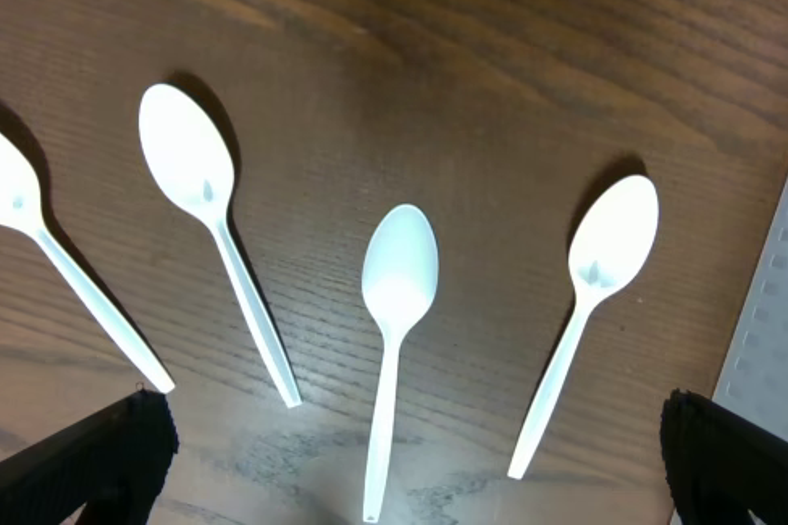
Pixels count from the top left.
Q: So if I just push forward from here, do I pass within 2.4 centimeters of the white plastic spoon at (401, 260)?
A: No.
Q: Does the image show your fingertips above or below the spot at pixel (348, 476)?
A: Above.
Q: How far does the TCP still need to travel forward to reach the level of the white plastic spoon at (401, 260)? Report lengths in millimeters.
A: Approximately 156 millimeters.
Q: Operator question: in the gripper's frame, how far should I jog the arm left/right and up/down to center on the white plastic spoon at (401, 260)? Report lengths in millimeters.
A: Left 4 millimeters and down 53 millimeters.
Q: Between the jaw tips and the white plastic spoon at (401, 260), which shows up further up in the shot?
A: The white plastic spoon at (401, 260).
